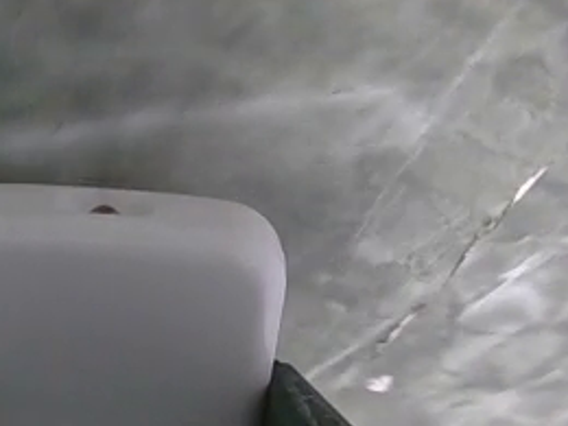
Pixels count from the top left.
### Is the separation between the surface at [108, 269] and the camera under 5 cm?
No

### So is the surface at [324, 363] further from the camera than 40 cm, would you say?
No

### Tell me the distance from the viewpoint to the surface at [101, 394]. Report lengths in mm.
Approximately 130 mm

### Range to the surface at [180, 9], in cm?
Approximately 12.8 cm

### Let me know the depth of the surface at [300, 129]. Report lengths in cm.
Approximately 15.1 cm

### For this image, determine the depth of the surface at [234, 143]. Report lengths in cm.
Approximately 14.6 cm

